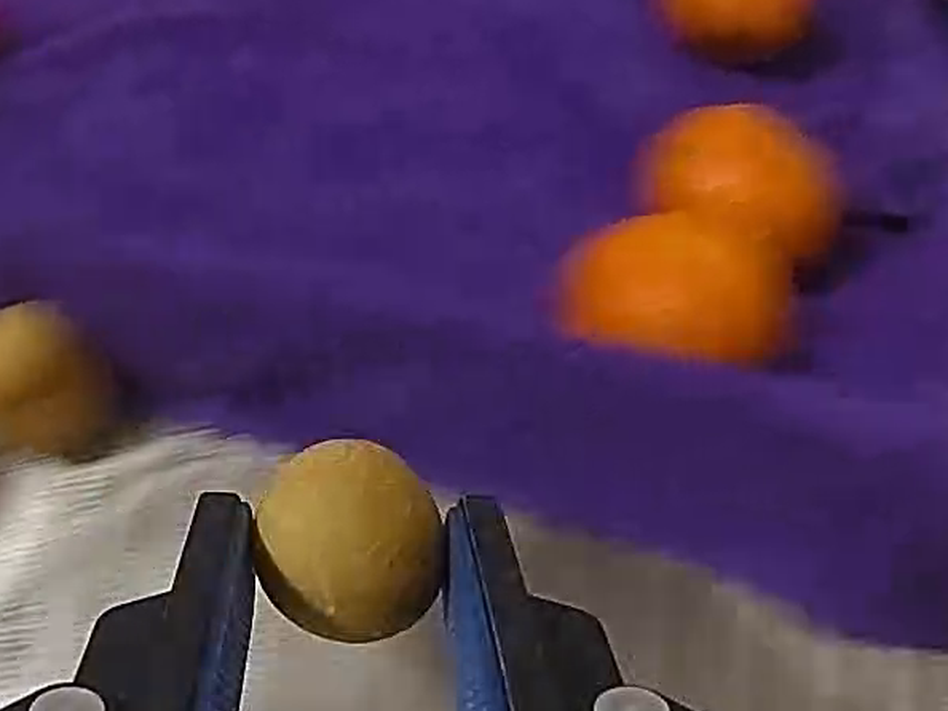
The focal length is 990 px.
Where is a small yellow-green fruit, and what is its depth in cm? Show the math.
Location: (350, 537)
Endpoints: (348, 441), (348, 643)
Apparent size = 643 - 441 = 202 px
Actual size ≈ 2.5 cm
Depth = focal length · actual size / apparent size = 990 · 2.5 / 202 = 12.3 cm
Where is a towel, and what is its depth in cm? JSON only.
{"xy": [331, 146], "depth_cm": 24.1}
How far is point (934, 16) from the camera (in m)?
0.246
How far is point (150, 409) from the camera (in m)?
0.185
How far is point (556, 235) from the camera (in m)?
0.217
